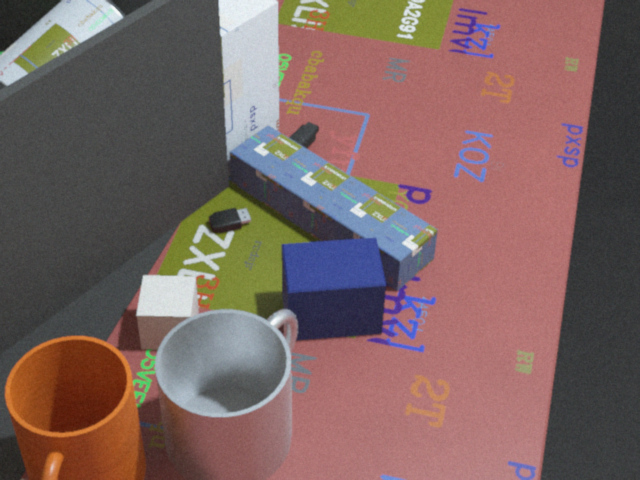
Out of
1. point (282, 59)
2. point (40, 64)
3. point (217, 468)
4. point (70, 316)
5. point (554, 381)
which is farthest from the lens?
point (554, 381)

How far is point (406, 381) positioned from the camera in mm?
889

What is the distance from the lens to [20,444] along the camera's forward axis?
76.4cm

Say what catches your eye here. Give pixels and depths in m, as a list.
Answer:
- plug [228,220]: 0.991 m
- mug [227,381]: 0.874 m

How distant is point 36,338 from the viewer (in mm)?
910

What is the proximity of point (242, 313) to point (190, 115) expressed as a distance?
7.82 inches

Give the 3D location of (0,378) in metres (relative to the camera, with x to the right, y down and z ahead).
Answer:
(-0.241, 0.104, 0.883)

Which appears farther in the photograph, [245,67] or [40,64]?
[245,67]

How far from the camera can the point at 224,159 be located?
3.299ft

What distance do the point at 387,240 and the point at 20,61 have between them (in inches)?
12.39

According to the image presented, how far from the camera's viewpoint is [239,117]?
100.9 cm

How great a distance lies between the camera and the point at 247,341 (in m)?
0.836

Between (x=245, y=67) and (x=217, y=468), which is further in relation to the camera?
(x=245, y=67)

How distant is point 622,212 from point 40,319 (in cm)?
125.0

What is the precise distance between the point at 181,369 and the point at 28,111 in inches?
8.24

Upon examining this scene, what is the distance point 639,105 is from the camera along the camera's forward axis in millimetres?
2126

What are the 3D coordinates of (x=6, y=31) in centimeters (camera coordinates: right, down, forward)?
(-30.3, -20.2, 113.3)

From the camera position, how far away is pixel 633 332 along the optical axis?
175.6 centimetres
